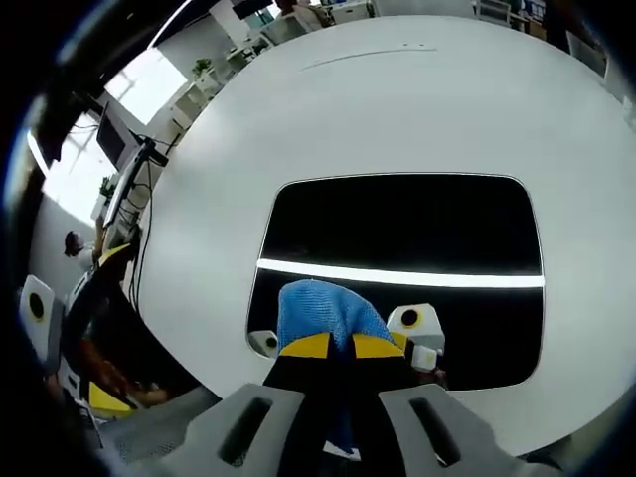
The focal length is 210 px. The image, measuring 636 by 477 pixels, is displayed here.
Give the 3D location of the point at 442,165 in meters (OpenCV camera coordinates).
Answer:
(0.098, -0.065, 0.152)

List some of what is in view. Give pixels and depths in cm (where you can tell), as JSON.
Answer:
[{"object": "blue cloth", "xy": [316, 306], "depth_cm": 11.1}, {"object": "mirror", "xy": [397, 224]}]

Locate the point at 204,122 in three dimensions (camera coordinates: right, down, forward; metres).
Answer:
(-0.371, -0.355, 0.470)

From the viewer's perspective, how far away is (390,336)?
0.354 feet

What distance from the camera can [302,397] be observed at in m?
0.06

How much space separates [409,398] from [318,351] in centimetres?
4.8

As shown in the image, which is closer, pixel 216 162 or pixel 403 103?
pixel 403 103

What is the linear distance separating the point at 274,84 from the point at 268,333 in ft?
1.56

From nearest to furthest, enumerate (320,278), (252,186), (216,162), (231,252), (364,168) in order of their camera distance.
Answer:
(320,278) → (364,168) → (231,252) → (252,186) → (216,162)

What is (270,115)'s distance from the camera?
289mm

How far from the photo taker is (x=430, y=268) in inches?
4.96

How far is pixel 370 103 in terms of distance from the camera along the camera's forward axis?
0.22 meters

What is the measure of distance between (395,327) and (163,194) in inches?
21.50

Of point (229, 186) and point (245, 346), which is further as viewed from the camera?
point (229, 186)

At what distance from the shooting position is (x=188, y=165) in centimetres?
36.4

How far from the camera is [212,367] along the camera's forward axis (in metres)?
0.16

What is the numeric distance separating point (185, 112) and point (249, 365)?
16.169 ft

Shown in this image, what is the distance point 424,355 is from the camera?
10.7 cm
